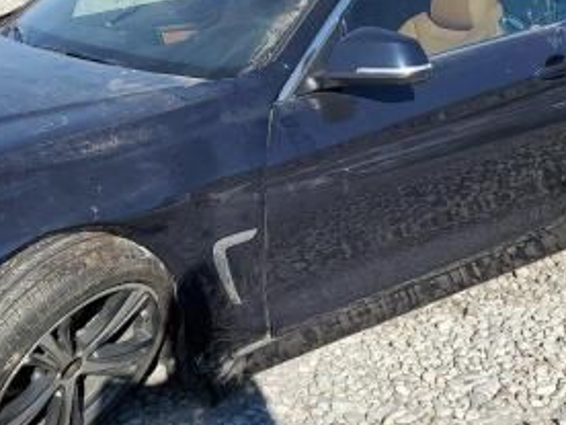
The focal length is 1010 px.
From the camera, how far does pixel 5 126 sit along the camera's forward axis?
9.44ft

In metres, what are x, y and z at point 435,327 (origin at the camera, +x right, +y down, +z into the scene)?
(0.58, 0.44, 3.89)

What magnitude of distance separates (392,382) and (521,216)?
0.85 meters

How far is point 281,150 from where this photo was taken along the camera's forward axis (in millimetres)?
3062

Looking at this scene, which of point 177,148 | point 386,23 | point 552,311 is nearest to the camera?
point 177,148

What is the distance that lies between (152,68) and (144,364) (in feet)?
3.21

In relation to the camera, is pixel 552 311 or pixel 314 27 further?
pixel 552 311

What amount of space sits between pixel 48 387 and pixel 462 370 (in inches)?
59.5

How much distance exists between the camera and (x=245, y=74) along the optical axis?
313 cm

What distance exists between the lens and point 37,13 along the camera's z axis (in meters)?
4.02

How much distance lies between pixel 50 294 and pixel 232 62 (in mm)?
1015

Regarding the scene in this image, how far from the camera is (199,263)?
2.97 meters

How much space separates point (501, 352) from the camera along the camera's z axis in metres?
3.72

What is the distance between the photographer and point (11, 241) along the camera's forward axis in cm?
259

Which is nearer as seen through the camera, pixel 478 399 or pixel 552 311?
pixel 478 399

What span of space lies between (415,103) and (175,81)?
0.81m

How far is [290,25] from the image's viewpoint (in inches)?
127

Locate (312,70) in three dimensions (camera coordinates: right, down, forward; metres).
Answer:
(0.09, -0.44, 3.16)

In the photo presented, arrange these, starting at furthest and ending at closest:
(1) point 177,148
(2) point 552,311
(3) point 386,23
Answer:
(2) point 552,311 → (3) point 386,23 → (1) point 177,148

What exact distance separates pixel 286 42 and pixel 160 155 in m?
0.61

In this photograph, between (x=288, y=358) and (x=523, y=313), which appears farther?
(x=523, y=313)

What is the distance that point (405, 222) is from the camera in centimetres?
344

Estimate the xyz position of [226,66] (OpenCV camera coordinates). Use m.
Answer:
(-0.18, -0.46, 3.19)
